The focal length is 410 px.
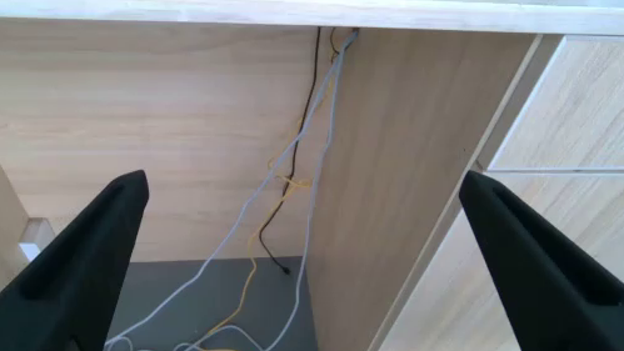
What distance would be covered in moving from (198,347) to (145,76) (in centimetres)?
66.2

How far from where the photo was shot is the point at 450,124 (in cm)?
44.4

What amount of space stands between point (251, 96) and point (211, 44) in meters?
0.131

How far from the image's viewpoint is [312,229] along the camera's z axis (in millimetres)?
1103

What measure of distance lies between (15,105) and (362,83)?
67.2 cm

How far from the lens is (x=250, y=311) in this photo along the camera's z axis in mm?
1083

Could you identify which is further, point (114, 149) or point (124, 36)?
point (114, 149)

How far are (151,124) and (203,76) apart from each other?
0.160 m

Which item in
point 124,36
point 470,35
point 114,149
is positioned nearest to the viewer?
point 470,35

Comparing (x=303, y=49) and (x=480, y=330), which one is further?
(x=303, y=49)

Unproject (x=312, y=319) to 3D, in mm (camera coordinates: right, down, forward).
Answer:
(-3, 386, 1094)

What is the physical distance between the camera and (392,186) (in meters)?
0.585

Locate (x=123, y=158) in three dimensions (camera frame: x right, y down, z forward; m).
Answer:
(-0.427, -0.039, 0.906)

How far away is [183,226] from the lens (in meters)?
1.082

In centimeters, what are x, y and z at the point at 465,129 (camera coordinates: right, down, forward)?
(14.6, -4.3, 41.8)

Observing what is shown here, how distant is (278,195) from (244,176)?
4.19 inches

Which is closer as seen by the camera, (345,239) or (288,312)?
(345,239)

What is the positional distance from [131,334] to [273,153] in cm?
58.8

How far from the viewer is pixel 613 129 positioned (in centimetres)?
41.1

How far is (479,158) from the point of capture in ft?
1.355

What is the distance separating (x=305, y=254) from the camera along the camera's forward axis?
1.180 m

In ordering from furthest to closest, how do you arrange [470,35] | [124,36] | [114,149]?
1. [114,149]
2. [124,36]
3. [470,35]

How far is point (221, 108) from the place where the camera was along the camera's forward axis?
0.856m
